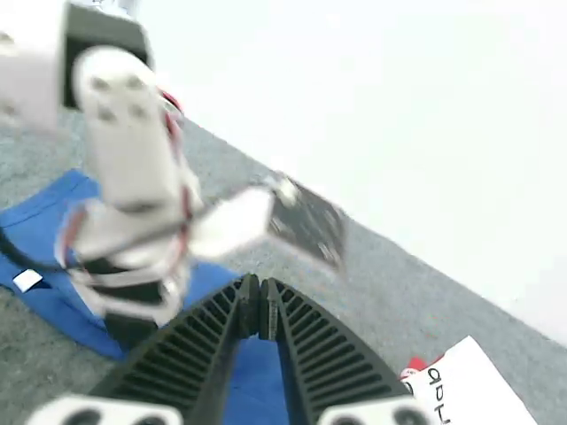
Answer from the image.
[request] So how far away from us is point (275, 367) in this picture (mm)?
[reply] Maybe 368 millimeters.
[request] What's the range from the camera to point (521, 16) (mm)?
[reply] 466 millimeters from the camera.
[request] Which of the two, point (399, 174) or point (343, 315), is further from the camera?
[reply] Point (399, 174) is more distant.
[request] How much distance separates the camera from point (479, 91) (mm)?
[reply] It's roughly 514 millimeters from the lens.
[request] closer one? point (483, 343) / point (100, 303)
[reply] Should be point (100, 303).
